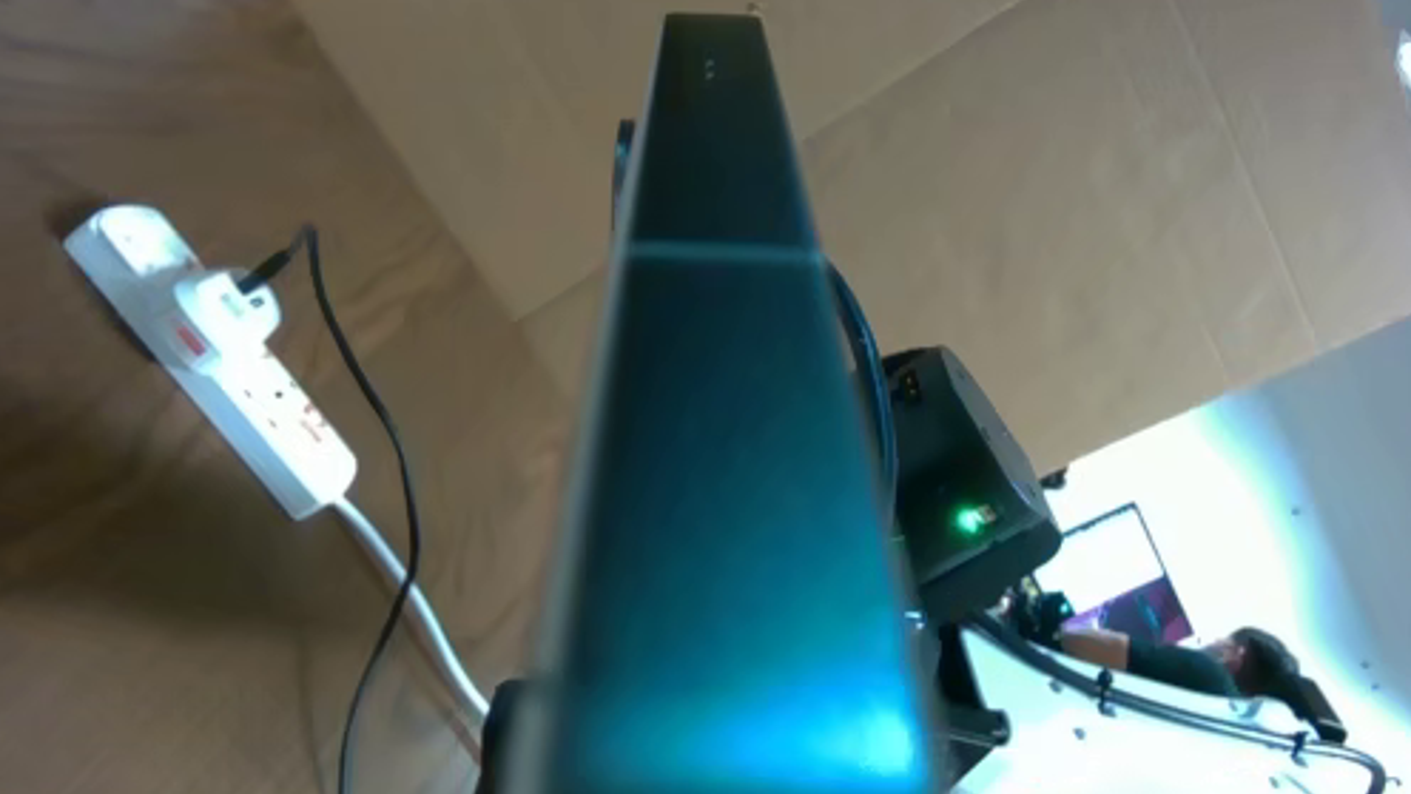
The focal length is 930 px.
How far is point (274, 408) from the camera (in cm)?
55.8
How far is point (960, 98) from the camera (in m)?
0.792
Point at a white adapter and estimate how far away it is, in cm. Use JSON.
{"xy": [206, 325], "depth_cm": 50.6}
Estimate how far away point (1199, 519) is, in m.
3.443
